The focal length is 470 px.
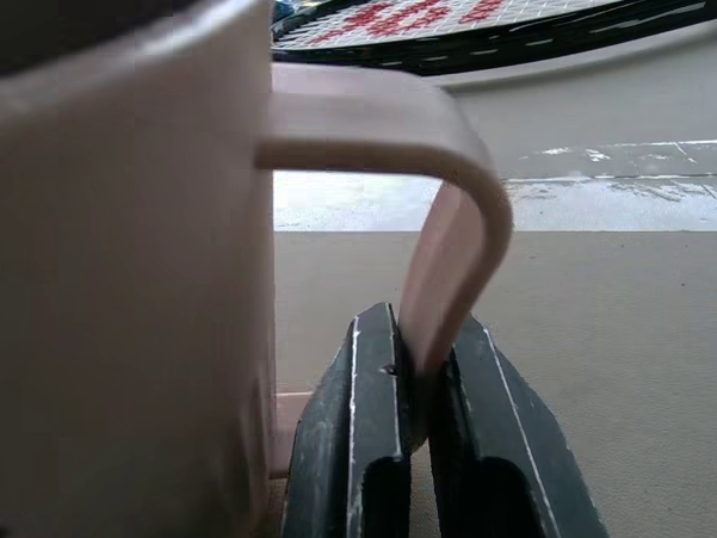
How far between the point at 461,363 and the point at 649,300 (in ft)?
0.30

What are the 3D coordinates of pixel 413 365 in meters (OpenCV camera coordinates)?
(0.008, 0.015, 0.072)

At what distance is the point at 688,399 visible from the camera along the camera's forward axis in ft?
0.34

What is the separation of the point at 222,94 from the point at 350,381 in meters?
0.04

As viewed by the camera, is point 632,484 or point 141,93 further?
point 632,484

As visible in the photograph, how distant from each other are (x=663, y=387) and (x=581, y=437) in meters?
0.03

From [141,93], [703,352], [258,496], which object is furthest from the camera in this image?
[703,352]

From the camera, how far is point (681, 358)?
11.2cm

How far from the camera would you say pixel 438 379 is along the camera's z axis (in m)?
0.07

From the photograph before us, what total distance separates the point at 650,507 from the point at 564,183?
131mm

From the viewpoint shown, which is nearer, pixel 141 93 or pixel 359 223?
pixel 141 93

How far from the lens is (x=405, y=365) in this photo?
0.237 ft

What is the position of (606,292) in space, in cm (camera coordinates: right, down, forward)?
(7.2, 0.7, 13.4)

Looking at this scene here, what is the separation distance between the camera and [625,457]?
0.10 metres

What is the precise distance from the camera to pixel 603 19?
0.879 feet

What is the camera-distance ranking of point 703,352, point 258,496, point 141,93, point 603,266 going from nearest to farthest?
point 141,93 < point 258,496 < point 703,352 < point 603,266

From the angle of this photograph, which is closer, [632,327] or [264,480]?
[264,480]

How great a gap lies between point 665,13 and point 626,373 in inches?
10.42

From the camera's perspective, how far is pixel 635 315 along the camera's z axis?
125mm

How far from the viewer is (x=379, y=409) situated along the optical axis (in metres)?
0.06

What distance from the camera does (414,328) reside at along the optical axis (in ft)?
0.24

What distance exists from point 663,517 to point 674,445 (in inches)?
0.63

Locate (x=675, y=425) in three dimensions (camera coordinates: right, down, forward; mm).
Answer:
(67, 33, 98)
